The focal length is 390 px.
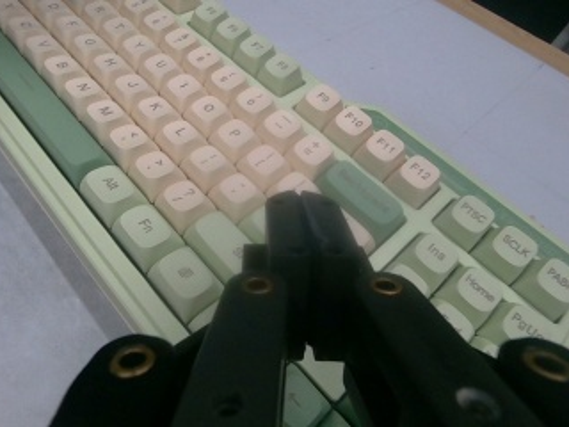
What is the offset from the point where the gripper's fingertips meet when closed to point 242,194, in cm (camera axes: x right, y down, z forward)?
(-2.0, -1.6, 3.7)

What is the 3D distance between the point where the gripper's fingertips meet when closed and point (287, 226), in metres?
0.022

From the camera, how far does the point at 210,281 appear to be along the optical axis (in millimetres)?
128

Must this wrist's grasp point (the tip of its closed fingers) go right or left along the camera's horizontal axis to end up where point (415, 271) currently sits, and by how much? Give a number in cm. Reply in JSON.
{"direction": "right", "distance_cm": 4.5}

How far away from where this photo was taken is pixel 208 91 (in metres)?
0.185

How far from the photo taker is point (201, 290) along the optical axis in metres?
0.125

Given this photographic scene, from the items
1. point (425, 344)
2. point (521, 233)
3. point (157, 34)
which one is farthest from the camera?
point (157, 34)

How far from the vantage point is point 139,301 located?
0.416 feet

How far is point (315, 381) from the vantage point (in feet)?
0.389

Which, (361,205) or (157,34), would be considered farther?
(157,34)

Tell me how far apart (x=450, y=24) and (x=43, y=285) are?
0.369 metres

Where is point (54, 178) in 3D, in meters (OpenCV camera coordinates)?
(-0.091, -0.014, 0.147)

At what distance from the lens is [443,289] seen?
0.145 m

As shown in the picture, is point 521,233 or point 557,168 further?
point 557,168

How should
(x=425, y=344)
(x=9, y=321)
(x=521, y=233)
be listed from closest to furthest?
(x=425, y=344) → (x=9, y=321) → (x=521, y=233)

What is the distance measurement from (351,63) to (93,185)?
8.14 inches

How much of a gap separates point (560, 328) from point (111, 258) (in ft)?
0.545

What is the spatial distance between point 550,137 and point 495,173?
71 mm

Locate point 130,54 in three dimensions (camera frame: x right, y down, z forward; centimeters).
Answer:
(-7.6, -7.9, 18.7)

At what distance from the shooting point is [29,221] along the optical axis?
0.514 feet

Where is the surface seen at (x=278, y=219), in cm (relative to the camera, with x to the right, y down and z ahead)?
(-0.2, 0.2, 9.5)

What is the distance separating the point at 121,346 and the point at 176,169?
101 mm

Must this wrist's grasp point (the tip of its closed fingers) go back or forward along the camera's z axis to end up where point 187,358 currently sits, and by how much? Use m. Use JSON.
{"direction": "back", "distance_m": 0.049}

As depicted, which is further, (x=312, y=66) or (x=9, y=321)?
(x=312, y=66)

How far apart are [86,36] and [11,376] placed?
157 mm

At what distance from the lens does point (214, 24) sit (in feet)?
0.675

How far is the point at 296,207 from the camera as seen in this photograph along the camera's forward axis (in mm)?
101
